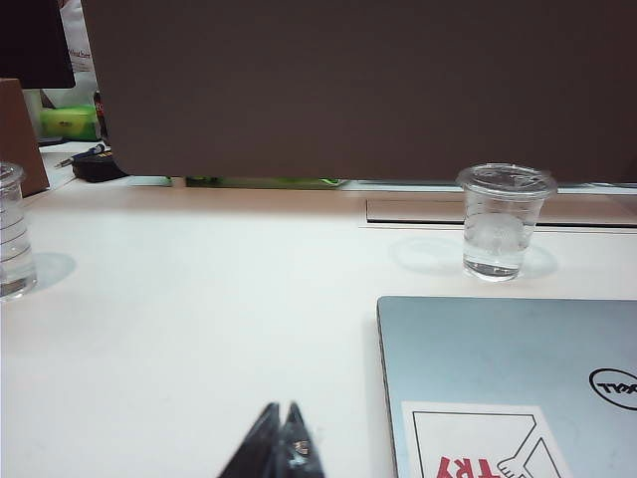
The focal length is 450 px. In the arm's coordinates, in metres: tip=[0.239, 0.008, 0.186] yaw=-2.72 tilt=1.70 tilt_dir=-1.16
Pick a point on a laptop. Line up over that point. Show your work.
Laptop: pixel (505, 387)
Spot straight below the gripper: below the picture
Error right in the picture ≈ 0.129 m
Error up in the picture ≈ 0.179 m
Picture right, in the arm's axes = (cos(yaw), sin(yaw)) = (cos(-2.72), sin(-2.72)) = (-0.912, -0.409)
Picture up, in the arm's axes = (-sin(yaw), cos(yaw)) = (0.409, -0.912)
Move = error right × picture right + error up × picture up = 0.129 × (-0.912, -0.409) + 0.179 × (0.409, -0.912) = (-0.044, -0.216) m
New position = tip + move = (0.239, 0.008) + (-0.044, -0.216) = (0.195, -0.208) m
Length of the move = √((-0.044)² + (-0.216)²) = 0.220 m
Already lined up (within 0.02 m)? 0.220 ≥ 0.02, so no
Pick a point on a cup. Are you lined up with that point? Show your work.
Cup: pixel (505, 194)
Spot straight below the gripper: below the picture
Error right in the picture ≈ 0.176 m
Error up in the picture ≈ 0.344 m
Picture right, in the arm's axes = (cos(yaw), sin(yaw)) = (cos(-2.72), sin(-2.72)) = (-0.912, -0.409)
Picture up, in the arm's axes = (-sin(yaw), cos(yaw)) = (0.409, -0.912)
Move = error right × picture right + error up × picture up = 0.176 × (-0.912, -0.409) + 0.344 × (0.409, -0.912) = (-0.020, -0.386) m
New position = tip + move = (0.239, 0.008) + (-0.020, -0.386) = (0.219, -0.378) m
Length of the move = √((-0.020)² + (-0.386)²) = 0.387 m
Lined up (within 0.02 m)? 0.387 ≥ 0.02, so no
